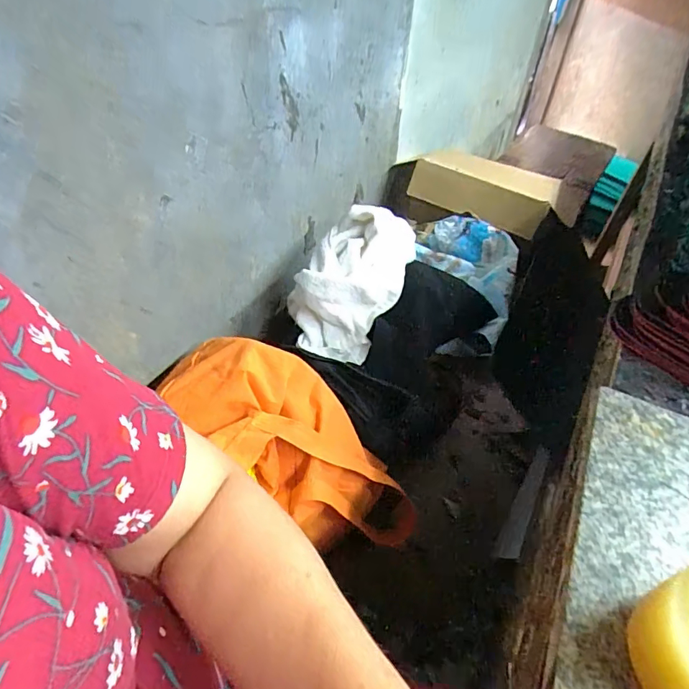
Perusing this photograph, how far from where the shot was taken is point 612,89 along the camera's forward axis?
7.011 ft

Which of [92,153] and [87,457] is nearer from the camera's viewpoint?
[87,457]

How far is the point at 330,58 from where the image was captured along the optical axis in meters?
0.684

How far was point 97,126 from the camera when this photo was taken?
1.404 feet

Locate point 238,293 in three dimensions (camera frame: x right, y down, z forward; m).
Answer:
(-0.161, -0.078, 0.715)

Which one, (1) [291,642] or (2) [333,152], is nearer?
(1) [291,642]

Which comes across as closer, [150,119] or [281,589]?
[281,589]

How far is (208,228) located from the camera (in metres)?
0.601

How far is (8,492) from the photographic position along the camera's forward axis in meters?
0.193

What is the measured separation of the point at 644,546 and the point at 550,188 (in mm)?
968

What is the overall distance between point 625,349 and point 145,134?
49.5 cm

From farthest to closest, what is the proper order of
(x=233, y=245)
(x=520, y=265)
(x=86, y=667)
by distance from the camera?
1. (x=520, y=265)
2. (x=233, y=245)
3. (x=86, y=667)

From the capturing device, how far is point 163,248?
553 mm

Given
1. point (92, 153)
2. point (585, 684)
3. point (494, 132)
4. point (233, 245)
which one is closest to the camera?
point (585, 684)

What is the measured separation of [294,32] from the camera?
2.104 feet

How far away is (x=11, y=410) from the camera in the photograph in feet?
0.602

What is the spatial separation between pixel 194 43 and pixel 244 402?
14.04 inches

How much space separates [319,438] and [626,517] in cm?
28.6

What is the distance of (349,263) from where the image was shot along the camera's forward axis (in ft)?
2.205

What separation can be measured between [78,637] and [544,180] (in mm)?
1145

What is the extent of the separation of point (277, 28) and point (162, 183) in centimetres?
26.6

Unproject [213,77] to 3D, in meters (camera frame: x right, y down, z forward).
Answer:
(-0.139, -0.283, 0.499)

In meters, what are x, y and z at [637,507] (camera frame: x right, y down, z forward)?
(0.183, 0.101, 0.293)
